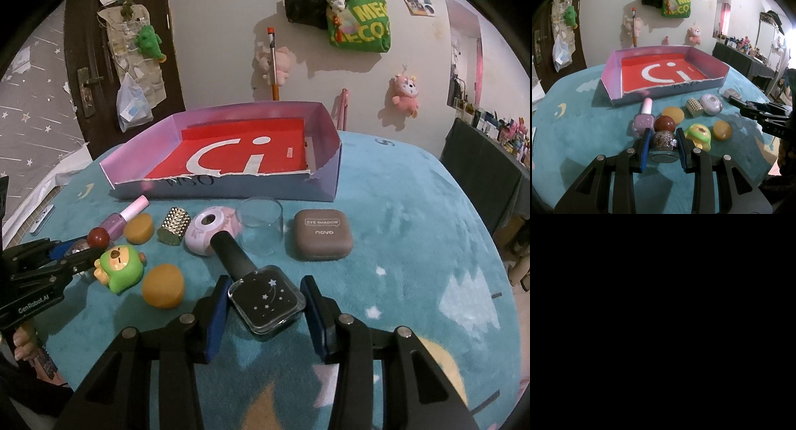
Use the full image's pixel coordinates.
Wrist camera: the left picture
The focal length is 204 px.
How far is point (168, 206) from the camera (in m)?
0.232
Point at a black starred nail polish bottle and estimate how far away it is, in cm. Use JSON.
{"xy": [266, 299], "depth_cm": 9.9}
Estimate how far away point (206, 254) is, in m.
0.164
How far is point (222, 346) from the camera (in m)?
0.118
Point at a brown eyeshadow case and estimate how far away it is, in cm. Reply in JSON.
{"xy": [319, 238], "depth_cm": 15.5}
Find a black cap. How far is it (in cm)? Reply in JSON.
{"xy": [231, 252], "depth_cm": 12.7}
